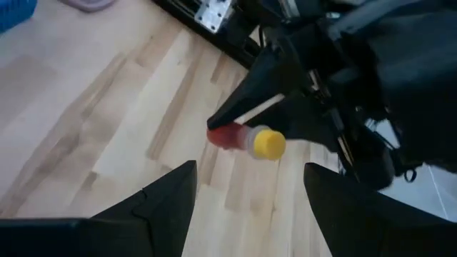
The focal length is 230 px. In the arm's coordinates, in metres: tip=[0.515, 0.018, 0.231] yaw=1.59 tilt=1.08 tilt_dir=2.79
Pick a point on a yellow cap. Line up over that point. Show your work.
Yellow cap: pixel (270, 145)
Going straight down, the gripper lands at: (134, 240)
Offset right in the image ~ 0.011 m
Offset up in the image ~ 0.017 m
Image right, in the arm's axes = (cos(yaw), sin(yaw)) = (cos(1.59), sin(1.59)) = (-0.019, 1.000)
Image up, in the arm's axes = (-sin(yaw), cos(yaw)) = (-1.000, -0.019)
Move = offset right * image right + offset up * image up = 0.011 * (-0.019, 1.000) + 0.017 * (-1.000, -0.019) = (-0.017, 0.011) m
Goal = tip + move = (0.515, 0.018) + (-0.017, 0.011) = (0.498, 0.029) m
Distance to move = sqrt((-0.017)**2 + 0.011**2) = 0.02025 m
Lined up already (within 0.02 m)? 0.02025 >= 0.02, so no
